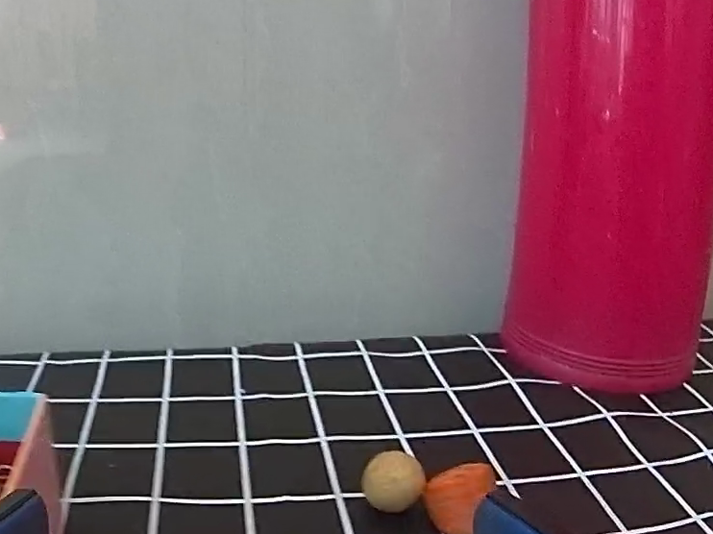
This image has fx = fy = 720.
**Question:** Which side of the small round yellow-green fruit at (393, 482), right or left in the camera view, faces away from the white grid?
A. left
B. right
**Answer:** B. right

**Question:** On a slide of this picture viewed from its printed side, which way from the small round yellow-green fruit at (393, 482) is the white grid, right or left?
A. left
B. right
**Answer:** A. left

